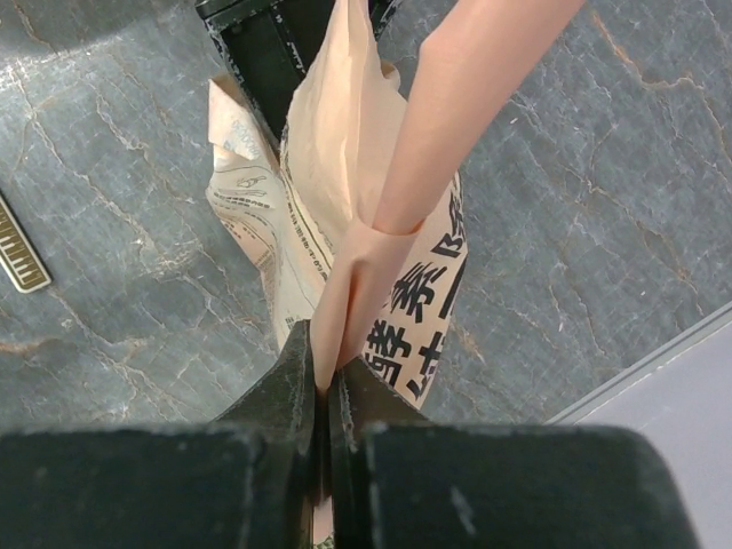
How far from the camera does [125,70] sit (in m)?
0.312

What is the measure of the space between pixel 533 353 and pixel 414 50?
0.265 metres

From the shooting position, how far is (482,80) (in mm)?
65

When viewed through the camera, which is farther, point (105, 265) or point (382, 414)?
point (105, 265)

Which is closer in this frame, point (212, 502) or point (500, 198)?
point (212, 502)

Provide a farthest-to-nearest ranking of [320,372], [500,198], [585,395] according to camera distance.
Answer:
[585,395] → [500,198] → [320,372]

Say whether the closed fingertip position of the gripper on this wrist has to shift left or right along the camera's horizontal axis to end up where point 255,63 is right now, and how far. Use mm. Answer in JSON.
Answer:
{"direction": "left", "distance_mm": 28}

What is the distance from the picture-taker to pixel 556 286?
0.428 meters

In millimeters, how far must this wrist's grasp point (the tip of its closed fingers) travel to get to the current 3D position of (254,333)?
228

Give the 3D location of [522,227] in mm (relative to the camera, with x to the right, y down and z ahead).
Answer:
(126, -39, 410)

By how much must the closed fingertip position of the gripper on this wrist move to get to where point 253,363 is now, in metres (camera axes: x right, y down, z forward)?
(-0.072, 0.049, 0.219)

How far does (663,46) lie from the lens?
417 mm

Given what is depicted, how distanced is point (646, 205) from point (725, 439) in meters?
0.201

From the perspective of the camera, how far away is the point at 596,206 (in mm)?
426

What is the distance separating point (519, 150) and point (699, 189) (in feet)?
0.591

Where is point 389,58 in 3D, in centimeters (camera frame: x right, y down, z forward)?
(1.6, -15.6, 35.7)

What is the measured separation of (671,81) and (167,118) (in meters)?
0.404

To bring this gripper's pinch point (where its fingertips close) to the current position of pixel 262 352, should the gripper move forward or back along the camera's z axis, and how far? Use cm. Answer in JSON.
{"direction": "forward", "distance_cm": 21.9}

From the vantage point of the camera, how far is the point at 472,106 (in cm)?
6.7

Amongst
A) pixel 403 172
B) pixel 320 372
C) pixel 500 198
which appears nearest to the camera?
pixel 403 172

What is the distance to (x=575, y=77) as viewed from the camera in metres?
0.401

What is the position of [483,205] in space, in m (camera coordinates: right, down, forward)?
(0.092, -0.055, 0.397)

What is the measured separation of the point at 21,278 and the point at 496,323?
0.355 m

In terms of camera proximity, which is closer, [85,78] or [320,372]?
[320,372]

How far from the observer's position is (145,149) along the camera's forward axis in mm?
323

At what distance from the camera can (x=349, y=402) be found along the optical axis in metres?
0.086

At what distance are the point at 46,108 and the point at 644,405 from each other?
0.539 m
